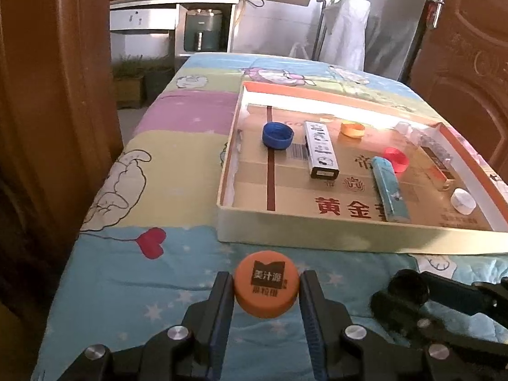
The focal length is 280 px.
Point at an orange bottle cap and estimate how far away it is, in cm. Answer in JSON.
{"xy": [266, 278], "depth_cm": 11.9}
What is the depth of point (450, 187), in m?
0.28
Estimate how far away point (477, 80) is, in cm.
62.2
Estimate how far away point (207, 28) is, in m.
1.42
